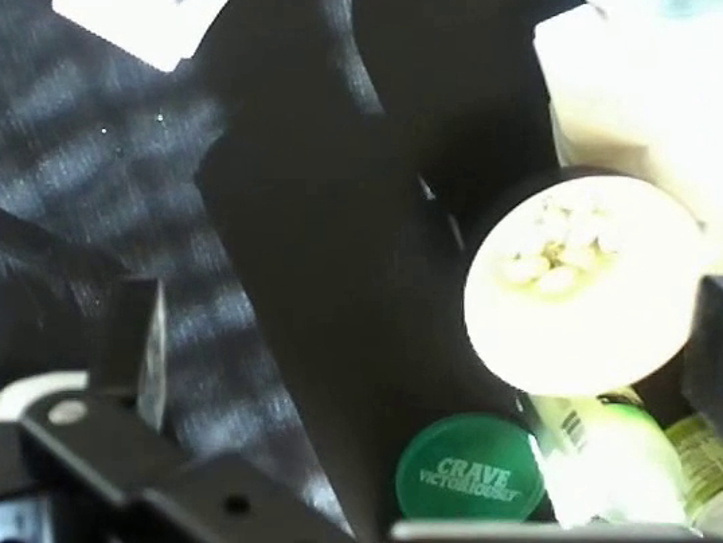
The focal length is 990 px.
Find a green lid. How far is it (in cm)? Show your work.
Pixel: (471, 473)
Endpoints: (397, 465), (539, 468)
Span in the image = √((539 - 397)² + (468 - 465)²) = 142 px
Actual span ≈ 8.2 cm
Depth = focal length · actual span / span in the image = 990 · 8.2 / 142 = 57.2 cm
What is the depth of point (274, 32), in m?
0.470
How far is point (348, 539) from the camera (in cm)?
8.8
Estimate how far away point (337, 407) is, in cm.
55.5
